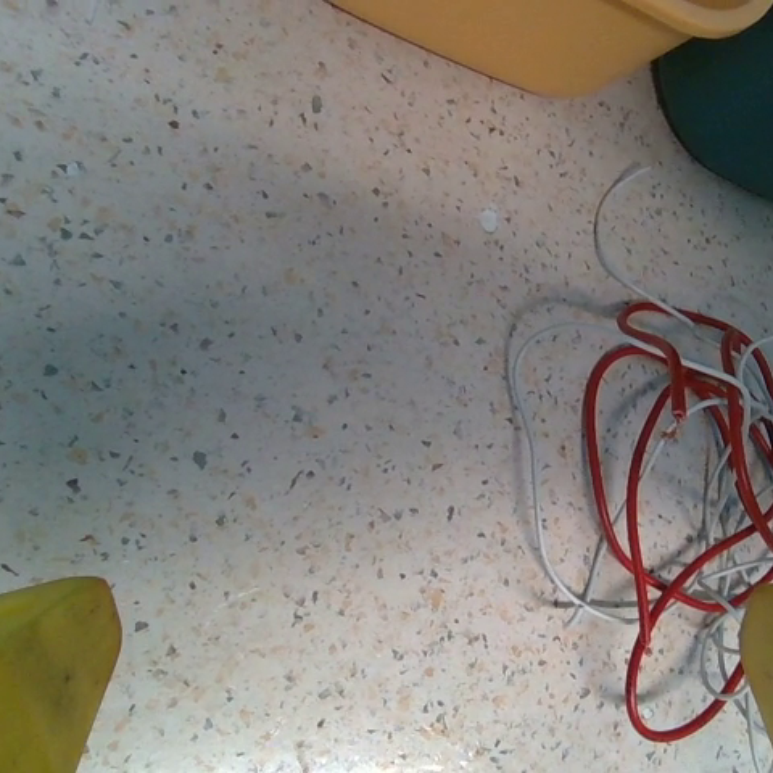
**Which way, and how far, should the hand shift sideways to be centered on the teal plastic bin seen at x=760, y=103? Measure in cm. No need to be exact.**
I'd say 11 cm to the right.

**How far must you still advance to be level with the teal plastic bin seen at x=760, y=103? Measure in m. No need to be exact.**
It's 0.17 m.

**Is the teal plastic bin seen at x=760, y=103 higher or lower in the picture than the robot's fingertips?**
The teal plastic bin seen at x=760, y=103 is higher in the picture.

